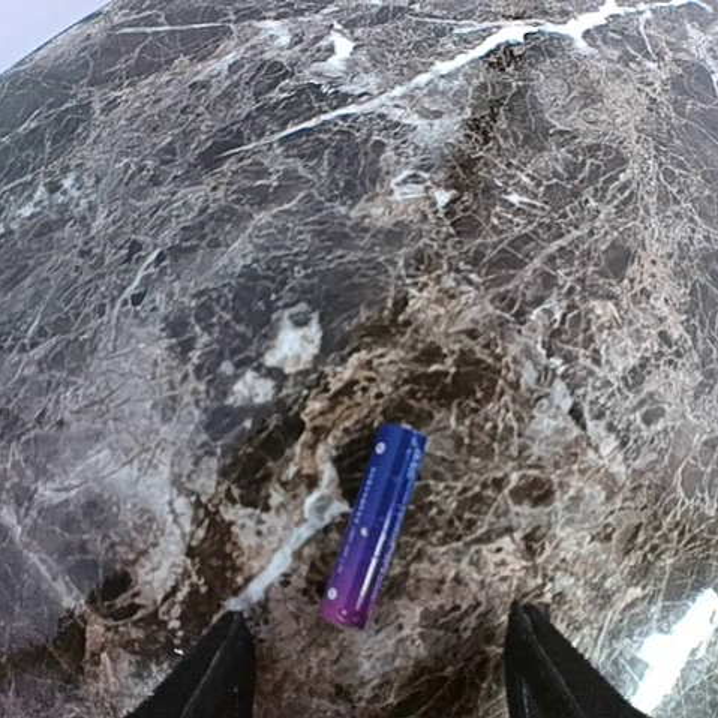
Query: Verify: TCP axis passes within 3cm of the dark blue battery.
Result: Yes.
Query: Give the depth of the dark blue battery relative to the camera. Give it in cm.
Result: Approximately 9.9cm.
